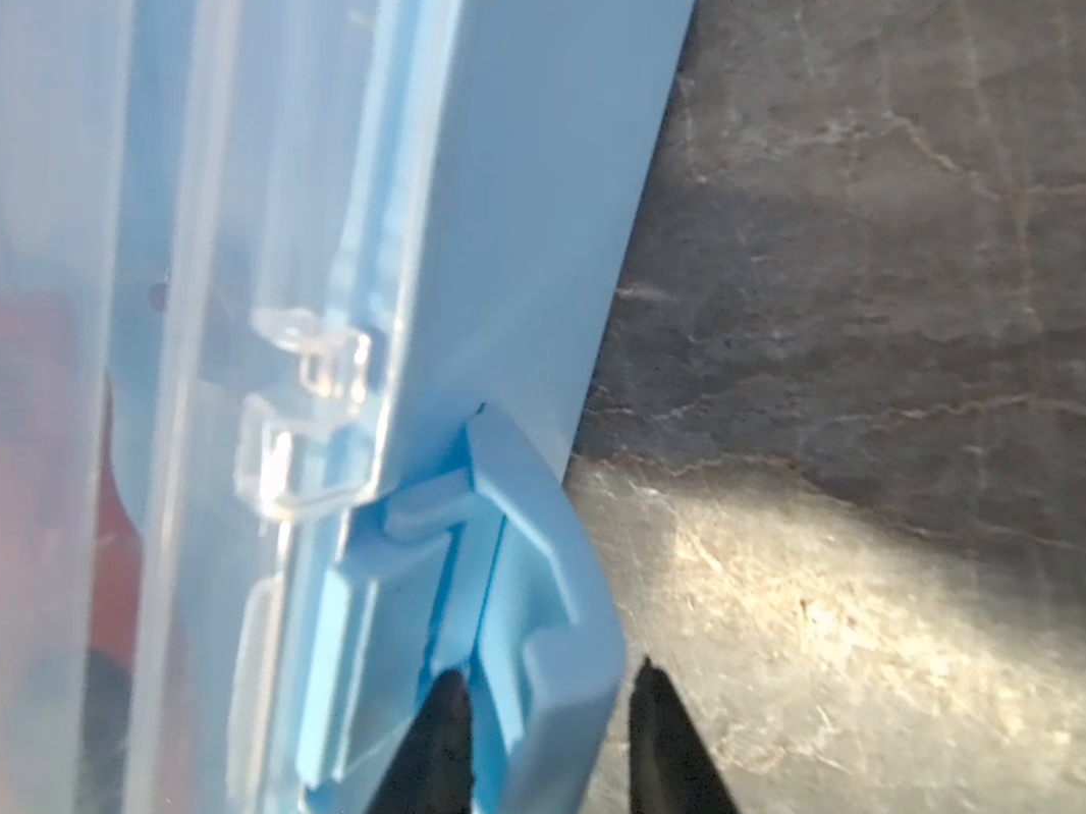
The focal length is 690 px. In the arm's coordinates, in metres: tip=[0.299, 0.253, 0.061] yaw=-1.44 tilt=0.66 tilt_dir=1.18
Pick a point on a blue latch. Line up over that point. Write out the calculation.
Blue latch: pixel (440, 602)
Where the gripper would land: (685, 569)
Error right in the image ≈ -0.013 m
Error up in the image ≈ 0.015 m, ignoring height (the point only appears below the landing spot because of the viewpoint)
Image right, in the arm's axes = (cos(yaw), sin(yaw)) = (cos(-1.44), sin(-1.44)) = (0.130, -0.991)
Image up, in the arm's axes = (-sin(yaw), cos(yaw)) = (0.991, 0.130)
Move = error right · image right + error up · image up = -0.013 · (0.130, -0.991) + 0.015 · (0.991, 0.130) = (0.013, 0.015) m
Target = tip + move = (0.299, 0.253) + (0.013, 0.015) = (0.312, 0.268) m
Distance to move = √(0.013² + 0.015²) = 0.01985 m
Already lined up (within 0.02 m)? 0.01985 < 0.02, so yes
